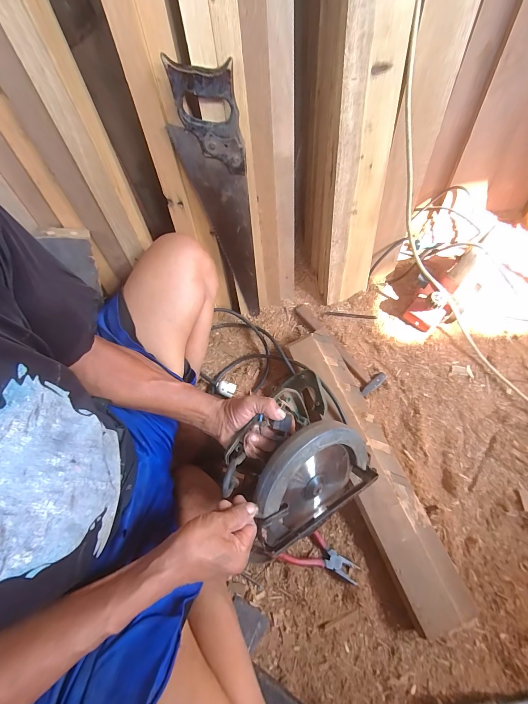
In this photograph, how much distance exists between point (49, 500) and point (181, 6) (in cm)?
57.6

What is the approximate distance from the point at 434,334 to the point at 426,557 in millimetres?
499

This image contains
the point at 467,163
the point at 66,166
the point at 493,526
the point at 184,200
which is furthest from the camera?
the point at 467,163

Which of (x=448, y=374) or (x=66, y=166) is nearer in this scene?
(x=66, y=166)

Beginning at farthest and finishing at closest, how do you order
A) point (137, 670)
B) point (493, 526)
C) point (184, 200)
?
point (493, 526) > point (184, 200) > point (137, 670)

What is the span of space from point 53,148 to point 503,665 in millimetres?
1125

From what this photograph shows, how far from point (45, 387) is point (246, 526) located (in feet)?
0.95

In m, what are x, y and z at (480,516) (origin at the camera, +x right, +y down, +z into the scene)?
(0.457, 0.349, 0.616)

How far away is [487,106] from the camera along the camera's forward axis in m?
0.80

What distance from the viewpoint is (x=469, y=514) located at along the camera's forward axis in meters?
0.62

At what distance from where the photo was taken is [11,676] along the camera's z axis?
0.26m

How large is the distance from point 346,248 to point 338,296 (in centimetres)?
13.1

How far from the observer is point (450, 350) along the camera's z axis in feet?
2.42

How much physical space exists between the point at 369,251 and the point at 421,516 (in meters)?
0.58

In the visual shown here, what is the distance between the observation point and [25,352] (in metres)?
0.25

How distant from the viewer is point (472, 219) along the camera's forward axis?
0.84 meters

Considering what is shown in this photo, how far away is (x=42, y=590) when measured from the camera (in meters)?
0.28

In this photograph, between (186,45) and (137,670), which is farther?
(186,45)

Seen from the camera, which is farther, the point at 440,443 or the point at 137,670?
the point at 440,443

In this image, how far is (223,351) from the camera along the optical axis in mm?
763

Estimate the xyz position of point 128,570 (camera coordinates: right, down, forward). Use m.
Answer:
(-0.151, 0.243, 0.324)

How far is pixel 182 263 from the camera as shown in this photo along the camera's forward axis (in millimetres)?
467

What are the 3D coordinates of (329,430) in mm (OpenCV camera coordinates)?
(95, 114, 424)
